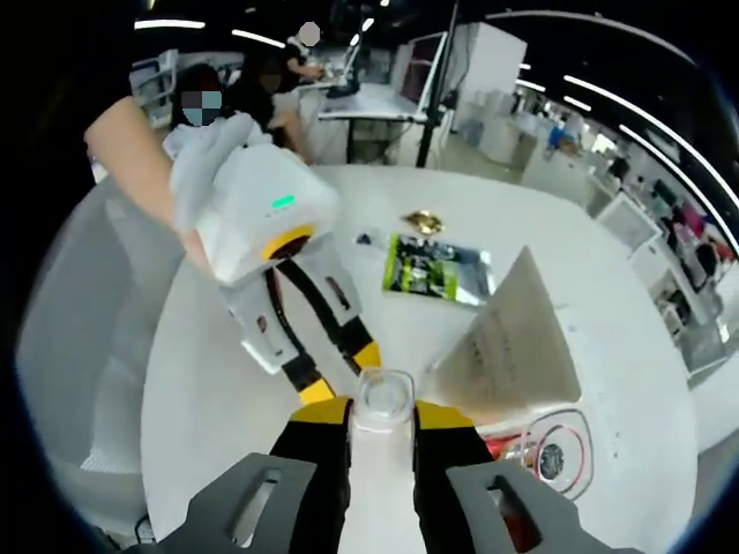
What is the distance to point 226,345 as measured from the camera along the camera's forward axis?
219 mm

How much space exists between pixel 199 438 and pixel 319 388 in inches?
6.10

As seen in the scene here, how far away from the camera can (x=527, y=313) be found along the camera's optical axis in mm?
79

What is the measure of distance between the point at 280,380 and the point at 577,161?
2997 mm

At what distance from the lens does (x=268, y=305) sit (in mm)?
142

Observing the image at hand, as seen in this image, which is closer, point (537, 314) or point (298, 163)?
point (537, 314)

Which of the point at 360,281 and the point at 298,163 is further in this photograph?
the point at 360,281

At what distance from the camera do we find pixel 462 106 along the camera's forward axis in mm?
2989

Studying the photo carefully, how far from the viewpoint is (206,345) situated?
213 millimetres

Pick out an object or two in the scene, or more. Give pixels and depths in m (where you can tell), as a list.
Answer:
- round table [231,380]: 0.198 m
- clear cap [383,398]
- big tube [508,341]: 0.085 m
- clear lid [554,453]

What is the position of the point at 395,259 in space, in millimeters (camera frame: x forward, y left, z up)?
(335, -14, 41)

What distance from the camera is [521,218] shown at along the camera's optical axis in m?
0.497

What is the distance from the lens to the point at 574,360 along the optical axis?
0.268 meters

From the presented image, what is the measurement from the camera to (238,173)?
82 mm

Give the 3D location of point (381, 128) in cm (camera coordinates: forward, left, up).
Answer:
(207.4, 3.7, 160.7)

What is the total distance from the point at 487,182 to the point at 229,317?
675 millimetres

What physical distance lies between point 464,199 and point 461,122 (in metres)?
3.891
